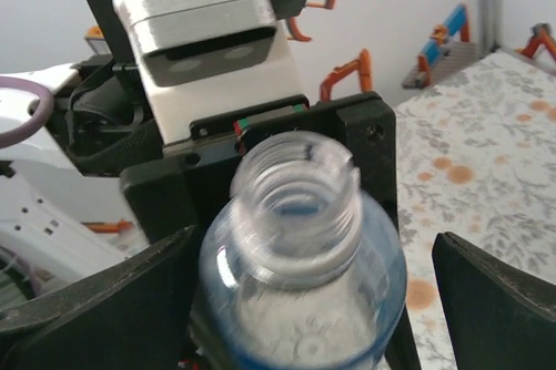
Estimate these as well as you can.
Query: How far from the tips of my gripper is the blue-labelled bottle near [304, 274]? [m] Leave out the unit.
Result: 0.045
